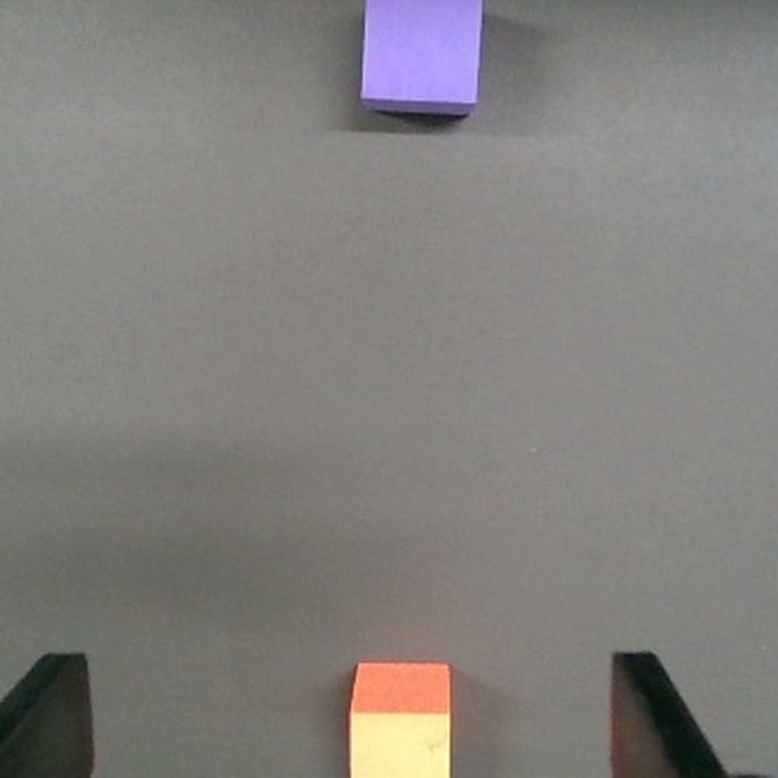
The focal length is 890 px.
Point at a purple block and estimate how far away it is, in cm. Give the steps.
Position in the image: (423, 28)
Opposite edges: (365, 45), (478, 51)
Span in the image = √((478 - 365)² + (51 - 45)²) = 113 px
Physical span ≈ 6.0 cm
Depth = focal length × physical span / span in the image = 890 × 6.0 / 113 = 47.3 cm
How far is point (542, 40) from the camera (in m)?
0.522
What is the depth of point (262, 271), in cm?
55.2
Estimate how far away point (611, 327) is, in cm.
54.9
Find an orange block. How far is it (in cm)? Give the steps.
Position in the image: (402, 698)
Opposite edges: (349, 735), (448, 735)
Span in the image = 448 - 349 = 99 px
Physical span ≈ 6.0 cm
Depth = focal length × physical span / span in the image = 890 × 6.0 / 99 = 53.9 cm
